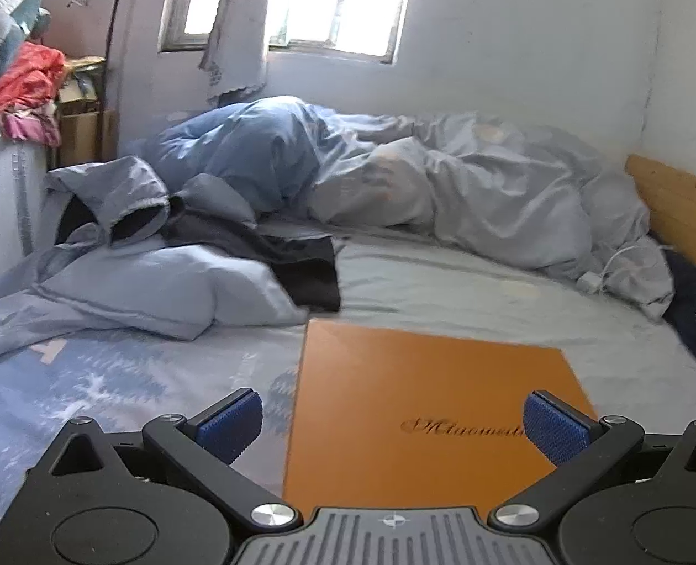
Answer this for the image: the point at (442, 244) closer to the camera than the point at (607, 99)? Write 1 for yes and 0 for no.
1
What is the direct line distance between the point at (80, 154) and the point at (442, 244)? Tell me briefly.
About 1.236 m.
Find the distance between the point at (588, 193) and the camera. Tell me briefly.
Roughly 1.099 m from the viewpoint.
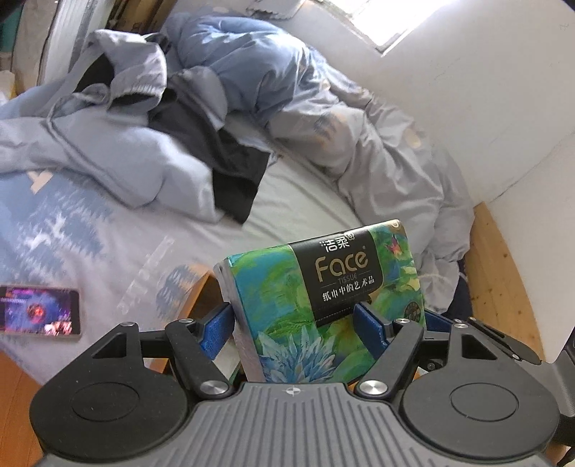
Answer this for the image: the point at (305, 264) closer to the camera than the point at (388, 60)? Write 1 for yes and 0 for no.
1
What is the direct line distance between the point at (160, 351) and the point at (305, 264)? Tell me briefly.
About 0.078 m.
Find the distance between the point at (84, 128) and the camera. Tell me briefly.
Roughly 0.357 m from the viewpoint.
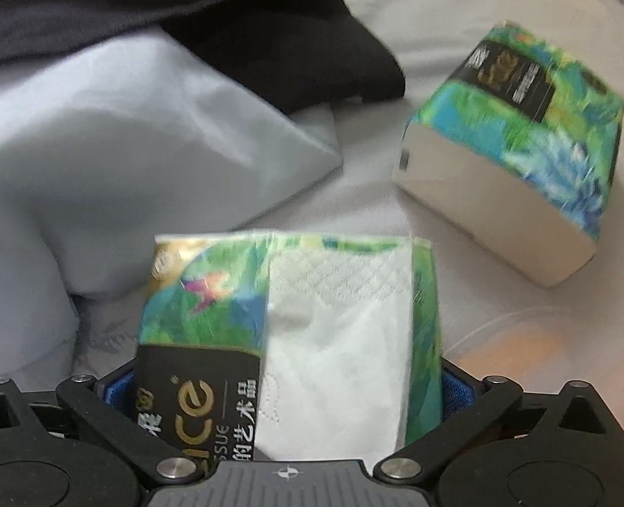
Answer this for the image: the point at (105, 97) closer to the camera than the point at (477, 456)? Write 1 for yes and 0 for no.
0
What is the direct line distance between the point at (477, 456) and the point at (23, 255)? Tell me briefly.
About 0.158 m.
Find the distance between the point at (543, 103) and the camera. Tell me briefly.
Roughly 0.150 m from the viewpoint.
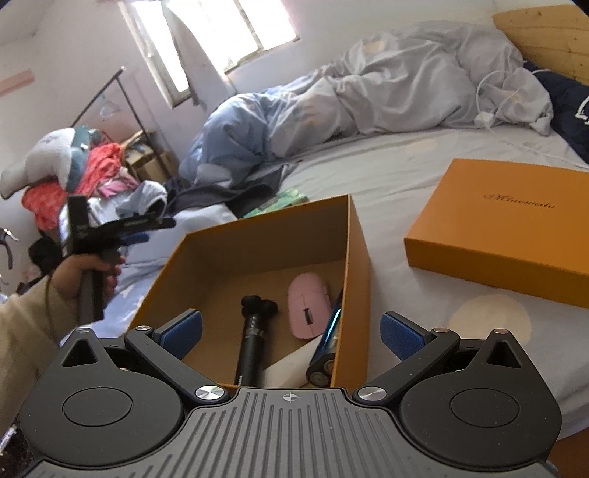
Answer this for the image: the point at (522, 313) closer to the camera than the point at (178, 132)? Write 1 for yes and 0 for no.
1
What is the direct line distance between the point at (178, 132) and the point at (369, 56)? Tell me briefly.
About 1.242 m.
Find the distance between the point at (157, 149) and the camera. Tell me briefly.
Roughly 1.547 m from the viewpoint.
